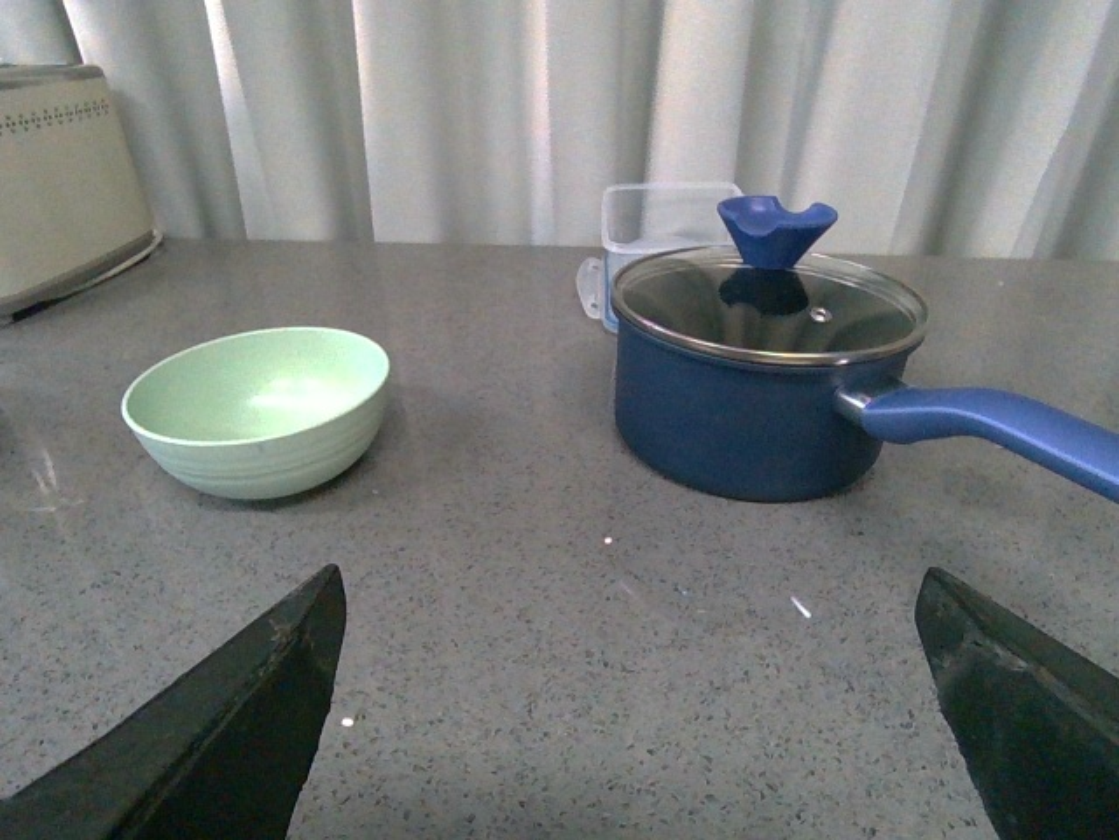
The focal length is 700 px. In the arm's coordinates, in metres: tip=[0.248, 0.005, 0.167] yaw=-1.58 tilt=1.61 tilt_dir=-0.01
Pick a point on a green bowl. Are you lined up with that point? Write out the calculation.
Green bowl: pixel (250, 415)
Spot straight below the gripper: below the picture
Error right in the picture ≈ -0.205 m
Error up in the picture ≈ 0.302 m
Picture right, in the arm's axes = (cos(yaw), sin(yaw)) = (cos(-1.58), sin(-1.58)) = (-0.009, -1.000)
Picture up, in the arm's axes = (-sin(yaw), cos(yaw)) = (1.000, -0.009)
Move = error right × picture right + error up × picture up = -0.205 × (-0.009, -1.000) + 0.302 × (1.000, -0.009) = (0.304, 0.202) m
Goal = tip + move = (0.248, 0.005) + (0.304, 0.202) = (0.552, 0.207) m
Length of the move = √(0.304² + 0.202²) = 0.365 m
Lined up (within 0.02 m)? 0.365 ≥ 0.02, so no
